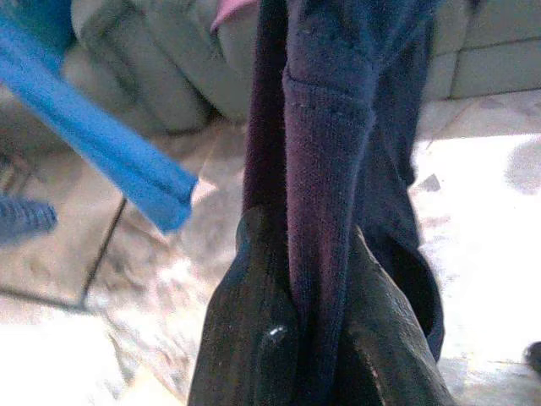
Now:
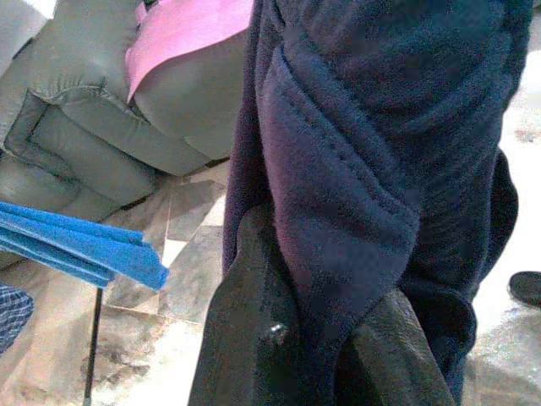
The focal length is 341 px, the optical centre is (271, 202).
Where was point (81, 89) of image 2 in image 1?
[170, 2]
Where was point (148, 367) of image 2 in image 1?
[145, 289]
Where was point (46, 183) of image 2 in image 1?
[106, 83]
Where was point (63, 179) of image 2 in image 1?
[123, 86]
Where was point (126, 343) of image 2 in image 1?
[132, 259]
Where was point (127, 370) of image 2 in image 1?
[125, 284]
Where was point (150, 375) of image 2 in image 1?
[145, 298]
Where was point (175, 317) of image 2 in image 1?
[184, 253]
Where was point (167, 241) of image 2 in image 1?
[200, 181]
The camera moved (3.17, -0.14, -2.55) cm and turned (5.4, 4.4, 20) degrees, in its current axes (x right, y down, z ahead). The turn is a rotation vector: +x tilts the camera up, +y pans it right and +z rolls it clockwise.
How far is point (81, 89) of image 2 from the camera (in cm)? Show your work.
In image 1: (170, 2)
Lens distortion: small
Corrected for the turn = (170, 2) rotated by (-5.4, -4.4, -20) degrees = (90, 86)
Disparity in x = 90 - 81 = 9 px, too small to triangulate
Estimated depth: about 78.9 cm
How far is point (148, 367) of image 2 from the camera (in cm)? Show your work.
In image 1: (145, 289)
Lens distortion: small
Corrected for the turn = (145, 289) rotated by (-5.4, -4.4, -20) degrees = (156, 372)
Disparity in x = 156 - 148 = 8 px, too small to triangulate
Estimated depth: about 93.6 cm
